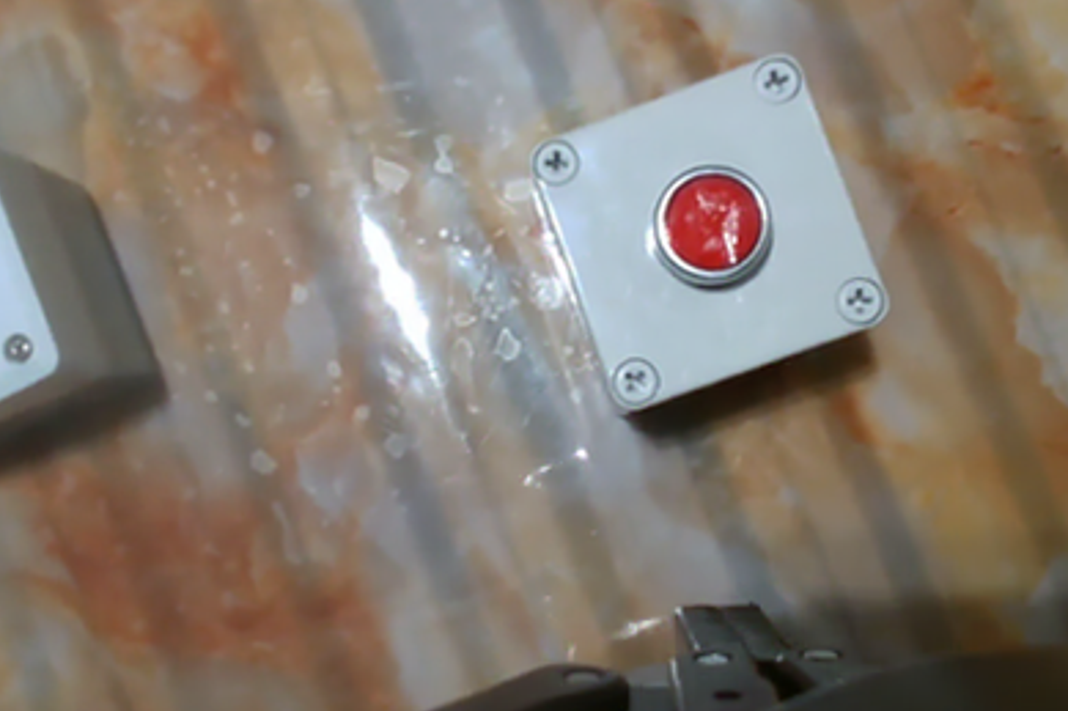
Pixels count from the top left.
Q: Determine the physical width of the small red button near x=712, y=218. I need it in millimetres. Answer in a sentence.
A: Edge to edge, the small red button near x=712, y=218 spans 25 mm.
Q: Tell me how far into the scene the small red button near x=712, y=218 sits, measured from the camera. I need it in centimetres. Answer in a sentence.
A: The small red button near x=712, y=218 is at a depth of 30.4 cm.
